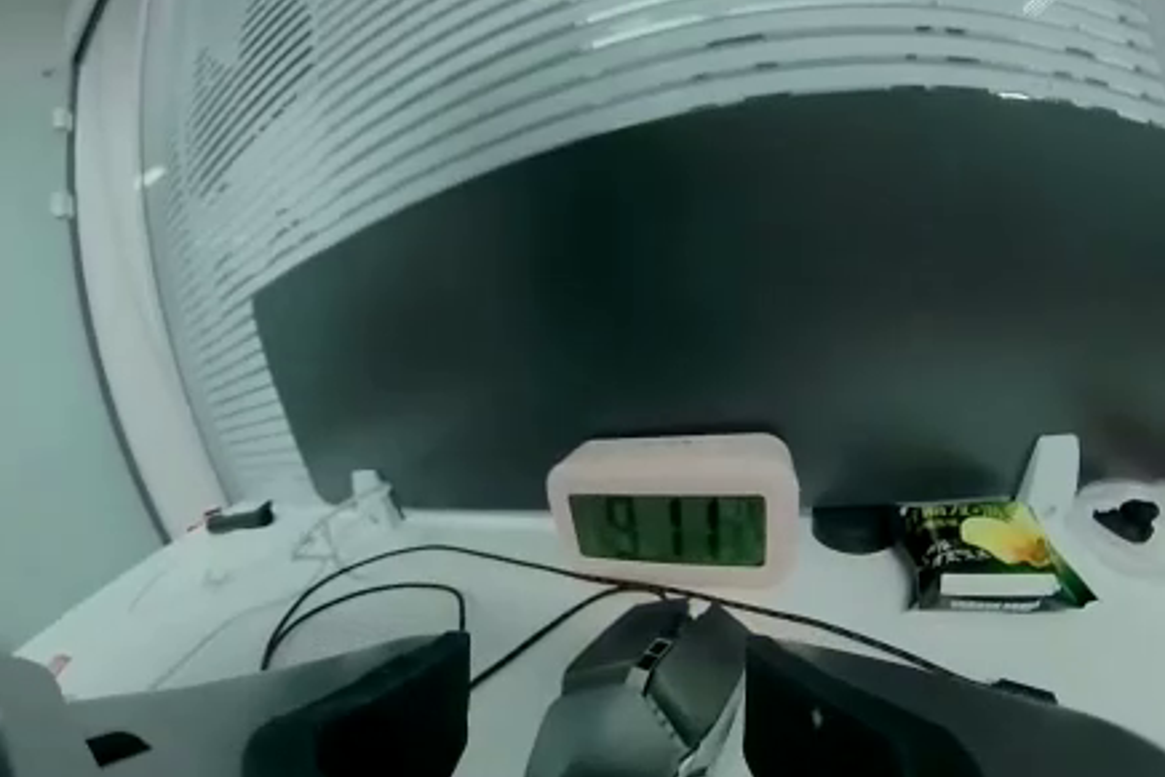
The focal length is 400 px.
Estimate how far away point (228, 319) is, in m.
0.438
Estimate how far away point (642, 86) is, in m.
0.224
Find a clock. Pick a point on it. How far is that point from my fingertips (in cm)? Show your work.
Where the fingertips would meet: at (561, 633), depth ≈ 10.7 cm
Clock: at (690, 508), depth ≈ 20.2 cm
Forward = object depth - fingertip depth = 20.2 - 10.7 = 9.5 cm
Right of the fingertips ≈ 6.0 cm
Down from the fingertips ≈ -2.0 cm
Total distance = sqrt(forward^2 + right^2 + down^2) = sqrt(9.5^2 + 6.0^2 + (-2.0)^2) = 11.4 cm
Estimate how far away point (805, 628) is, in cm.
17.2
